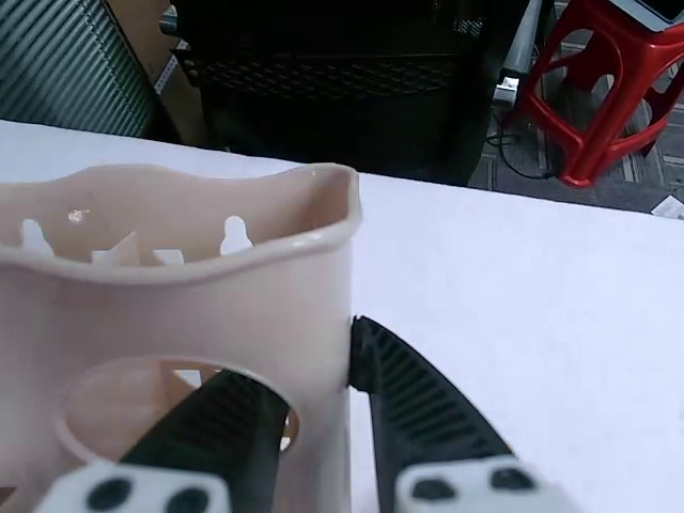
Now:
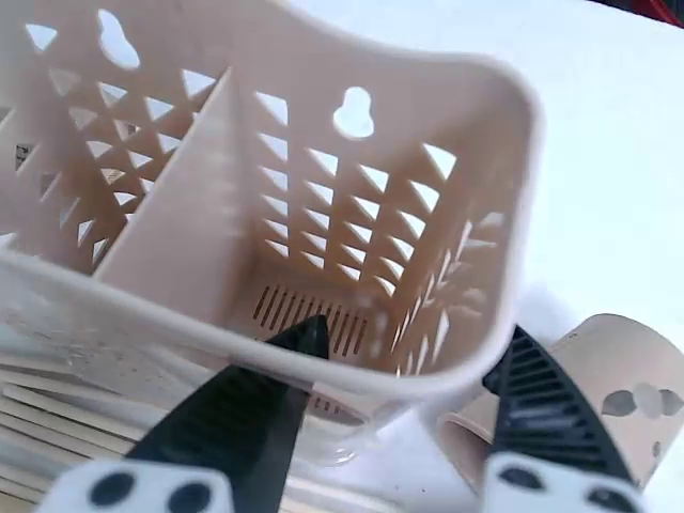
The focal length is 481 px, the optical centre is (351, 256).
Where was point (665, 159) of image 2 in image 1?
[525, 306]
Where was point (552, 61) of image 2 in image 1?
[425, 244]
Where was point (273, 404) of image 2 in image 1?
on the gripper
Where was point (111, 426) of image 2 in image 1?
out of view
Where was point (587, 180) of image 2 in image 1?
[467, 335]
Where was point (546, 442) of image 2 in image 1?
on the gripper
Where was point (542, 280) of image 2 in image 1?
hidden
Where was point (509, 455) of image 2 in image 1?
on the gripper
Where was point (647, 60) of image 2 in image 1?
[497, 230]
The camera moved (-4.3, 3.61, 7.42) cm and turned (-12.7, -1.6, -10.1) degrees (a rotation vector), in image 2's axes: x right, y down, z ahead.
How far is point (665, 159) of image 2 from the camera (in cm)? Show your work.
In image 1: (525, 306)
Lens distortion: small
Without the rotation = (525, 306) rotated by (12.7, 1.6, 10.1) degrees = (537, 231)
Parallax in x = 537 - 665 = -128 px
Pixels from centre = 537 - 351 = 186 px
Depth = (focal length × move right - pixels from centre × move ahead) / parallax = (481 × (-4.3) - 186 × 7.42) / (-128) = (-2068.3 - 1380.12) / (-128) = -3448.42 / (-128) = 26.9 cm
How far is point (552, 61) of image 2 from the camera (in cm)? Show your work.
In image 1: (425, 244)
Lens distortion: small
Without the rotation = (425, 244) rotated by (12.7, 1.6, 10.1) degrees = (452, 150)
Parallax in x = 452 - 552 = -100 px
Pixels from centre = 452 - 351 = 101 px
Depth = (focal length × move right - pixels from centre × move ahead) / parallax = (481 × (-4.3) - 101 × 7.42) / (-100) = (-2068.3 - 749.42) / (-100) = -2817.72 / (-100) = 28.2 cm
